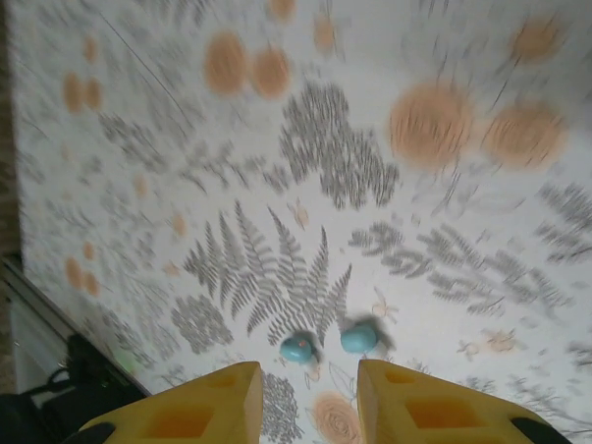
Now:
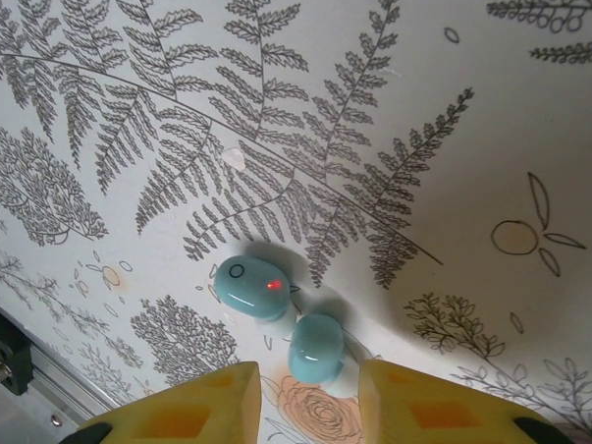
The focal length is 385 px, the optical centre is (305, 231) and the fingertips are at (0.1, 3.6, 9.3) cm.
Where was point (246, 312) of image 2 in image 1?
[293, 358]
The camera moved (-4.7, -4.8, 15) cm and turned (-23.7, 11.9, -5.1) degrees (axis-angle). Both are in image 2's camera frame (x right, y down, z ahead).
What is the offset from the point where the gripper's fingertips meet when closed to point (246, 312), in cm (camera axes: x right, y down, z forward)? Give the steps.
In image 1: (293, 358)
Lens distortion: small
Without the rotation = (293, 358) rotated by (23.7, -11.9, 5.1) degrees = (209, 190)
Shift in y = 190 − 312 = -122 px
Pixels from centre = 190 − 231 = -41 px
Depth = (focal length × move down − pixels from centre × move ahead) / shift = (385 × (-4.8) − (-41) × 15) / (-122) = (-1848 − (-615)) / (-122) = -1233 / (-122) = 10.1 cm
Right of the camera = (x − centre x) × depth / focal length = (246 − 305) × 10.1 / 385 = -1.5 cm
Down from the camera = (y − centre y) × depth / focal length = (312 − 231) × 10.1 / 385 = 2.1 cm
Offset = (right, down, depth) − fingertips = (-1.5, 2.1, 10.1) − (0.1, 3.6, 9.3) = (-1.6, -1.5, 0.8) cm
Between the fingers? maybe
